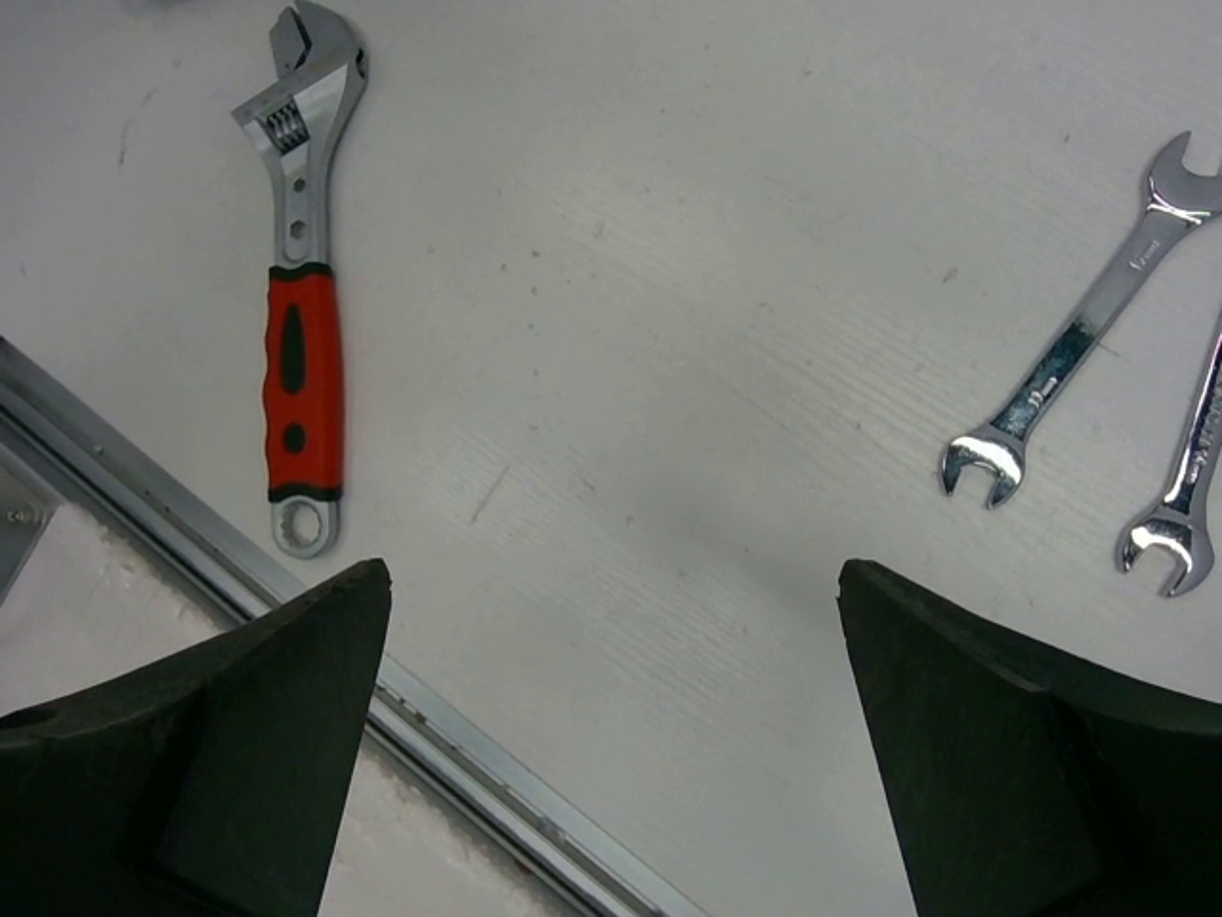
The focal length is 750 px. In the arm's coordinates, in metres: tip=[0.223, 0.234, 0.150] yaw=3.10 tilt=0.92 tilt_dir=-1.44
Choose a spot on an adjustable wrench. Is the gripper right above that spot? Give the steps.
Adjustable wrench: pixel (294, 123)
Going straight down, the gripper lands at: (706, 544)
Gap right in the image ≈ -0.182 m
Gap up in the image ≈ 0.193 m
Image right, in the arm's axes = (cos(yaw), sin(yaw)) = (cos(3.10), sin(3.10)) = (-0.999, 0.042)
Image up, in the arm's axes = (-sin(yaw), cos(yaw)) = (-0.042, -0.999)
Move = gap right * image right + gap up * image up = -0.182 * (-0.999, 0.042) + 0.193 * (-0.042, -0.999) = (0.174, -0.200) m
New position = tip + move = (0.223, 0.234) + (0.174, -0.200) = (0.397, 0.034) m
Distance to move = sqrt(0.174^2 + (-0.200)^2) = 0.265 m
Lined up (within 0.02 m)? 0.265 >= 0.02, so no
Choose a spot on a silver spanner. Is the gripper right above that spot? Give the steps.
Silver spanner: pixel (1180, 199)
Going straight down, the gripper lands at: (706, 544)
Gap right in the image ≈ 0.176 m
Gap up in the image ≈ 0.123 m
Image right, in the arm's axes = (cos(yaw), sin(yaw)) = (cos(3.10), sin(3.10)) = (-0.999, 0.042)
Image up, in the arm's axes = (-sin(yaw), cos(yaw)) = (-0.042, -0.999)
Move = gap right * image right + gap up * image up = 0.176 * (-0.999, 0.042) + 0.123 * (-0.042, -0.999) = (-0.181, -0.115) m
New position = tip + move = (0.223, 0.234) + (-0.181, -0.115) = (0.042, 0.119) m
Distance to move = sqrt((-0.181)^2 + (-0.115)^2) = 0.214 m
Lined up (within 0.02 m)? 0.214 >= 0.02, so no
